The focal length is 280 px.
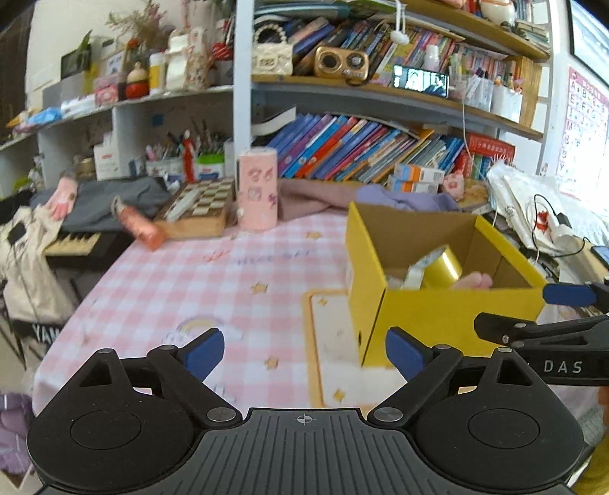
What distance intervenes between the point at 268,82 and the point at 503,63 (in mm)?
760

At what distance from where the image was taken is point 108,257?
1.551 ft

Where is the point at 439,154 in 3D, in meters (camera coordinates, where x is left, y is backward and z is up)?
(-0.404, -0.752, 0.325)

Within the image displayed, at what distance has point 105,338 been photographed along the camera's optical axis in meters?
0.303

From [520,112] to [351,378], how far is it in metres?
0.918

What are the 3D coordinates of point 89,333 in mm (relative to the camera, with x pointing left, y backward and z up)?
(303, -305, -100)

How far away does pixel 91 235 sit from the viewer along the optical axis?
1.653 ft

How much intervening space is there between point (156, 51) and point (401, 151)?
2.590 feet

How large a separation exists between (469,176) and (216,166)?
31.59 inches

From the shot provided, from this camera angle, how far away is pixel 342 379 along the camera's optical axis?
29.4cm

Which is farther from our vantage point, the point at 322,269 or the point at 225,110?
the point at 225,110

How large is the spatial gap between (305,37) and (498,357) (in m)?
0.780

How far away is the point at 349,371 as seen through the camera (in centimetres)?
30.4

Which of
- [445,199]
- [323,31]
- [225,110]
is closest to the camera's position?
[323,31]

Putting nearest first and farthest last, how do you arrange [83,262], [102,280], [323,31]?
[102,280] → [83,262] → [323,31]

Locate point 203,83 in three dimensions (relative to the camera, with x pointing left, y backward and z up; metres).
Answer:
(0.265, -0.598, 0.461)

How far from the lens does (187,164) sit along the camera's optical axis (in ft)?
2.202

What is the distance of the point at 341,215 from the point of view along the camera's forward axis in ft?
2.219

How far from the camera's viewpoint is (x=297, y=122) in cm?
70.9

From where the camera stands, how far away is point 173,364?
0.266ft

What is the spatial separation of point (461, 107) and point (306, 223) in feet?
1.723

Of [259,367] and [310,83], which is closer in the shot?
[259,367]

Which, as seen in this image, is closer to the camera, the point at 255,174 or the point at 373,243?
the point at 373,243
